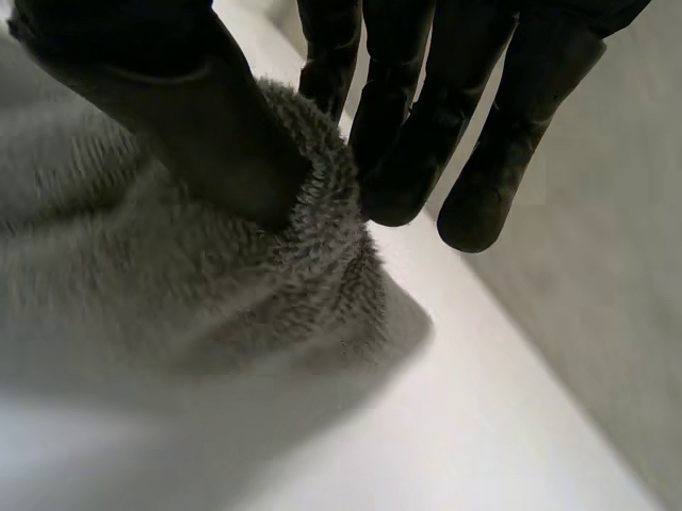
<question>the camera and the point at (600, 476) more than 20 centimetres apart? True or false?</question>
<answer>true</answer>
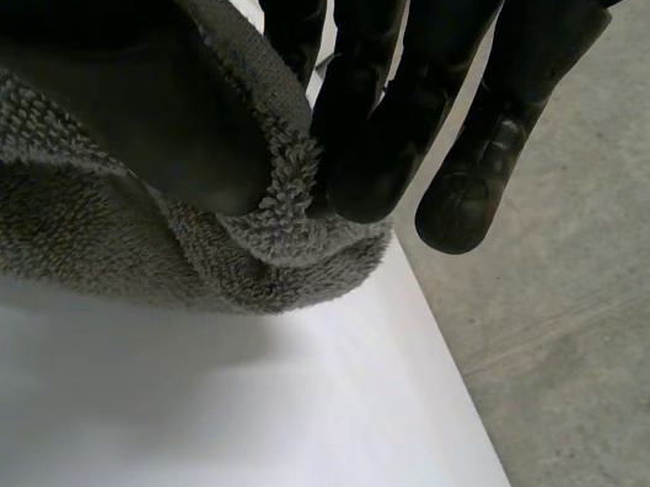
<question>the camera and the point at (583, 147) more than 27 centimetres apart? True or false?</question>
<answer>true</answer>
